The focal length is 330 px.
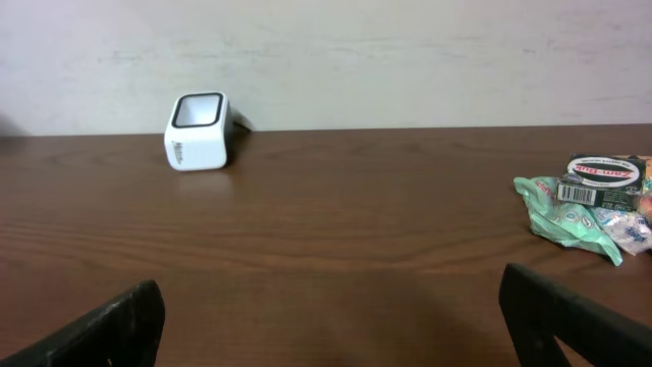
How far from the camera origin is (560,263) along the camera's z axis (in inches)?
12.50

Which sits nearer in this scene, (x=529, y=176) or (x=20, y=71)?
(x=529, y=176)

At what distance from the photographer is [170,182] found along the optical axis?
1.558ft

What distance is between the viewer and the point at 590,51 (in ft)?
1.664

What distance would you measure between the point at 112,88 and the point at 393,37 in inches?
19.21

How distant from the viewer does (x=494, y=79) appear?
53.7 centimetres

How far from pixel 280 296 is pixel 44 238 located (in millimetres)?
299

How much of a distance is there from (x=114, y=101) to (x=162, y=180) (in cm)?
23.2

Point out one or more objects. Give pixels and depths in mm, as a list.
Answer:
- dark pack (603, 171): 333 mm
- pale wall (408, 52): 518 mm
- white barcode label (577, 194): 332 mm

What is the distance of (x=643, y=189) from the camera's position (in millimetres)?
313

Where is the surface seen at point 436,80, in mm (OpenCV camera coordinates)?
(186, -167, 541)

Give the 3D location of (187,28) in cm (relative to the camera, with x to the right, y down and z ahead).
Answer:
(-21.2, -24.1, 51.4)

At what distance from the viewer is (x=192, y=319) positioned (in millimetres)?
283

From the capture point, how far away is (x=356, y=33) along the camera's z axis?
0.503 meters

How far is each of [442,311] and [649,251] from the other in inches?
9.10

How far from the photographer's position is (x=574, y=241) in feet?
1.054

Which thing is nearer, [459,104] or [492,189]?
[492,189]

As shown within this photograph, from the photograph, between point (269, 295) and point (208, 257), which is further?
point (208, 257)
